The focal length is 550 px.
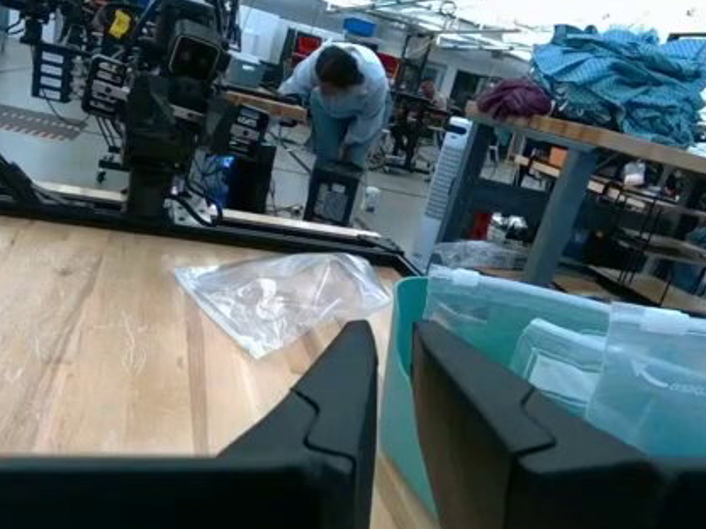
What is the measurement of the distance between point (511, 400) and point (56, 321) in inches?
18.80

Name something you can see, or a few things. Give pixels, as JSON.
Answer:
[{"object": "crumpled clear bag", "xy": [279, 297]}]

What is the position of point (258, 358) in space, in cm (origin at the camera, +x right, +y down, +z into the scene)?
(-8.4, 8.4, 49.0)

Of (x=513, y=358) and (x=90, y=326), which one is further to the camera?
(x=90, y=326)

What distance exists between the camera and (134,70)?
53.7 cm

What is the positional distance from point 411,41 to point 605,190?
11.000 feet

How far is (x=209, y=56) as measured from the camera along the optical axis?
0.560 meters

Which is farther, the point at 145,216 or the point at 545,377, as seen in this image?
the point at 145,216

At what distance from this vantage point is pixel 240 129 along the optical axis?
599mm

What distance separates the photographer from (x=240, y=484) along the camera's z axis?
3.5cm

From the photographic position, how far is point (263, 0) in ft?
16.078

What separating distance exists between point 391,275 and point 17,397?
1.734 ft

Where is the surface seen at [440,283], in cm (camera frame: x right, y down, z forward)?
(5.2, 1.1, 33.0)

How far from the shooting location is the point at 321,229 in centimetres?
88.5

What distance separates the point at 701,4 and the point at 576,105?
3517 mm

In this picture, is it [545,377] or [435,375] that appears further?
[545,377]

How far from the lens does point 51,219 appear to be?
2.211 feet

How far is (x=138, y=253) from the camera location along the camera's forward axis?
645 millimetres
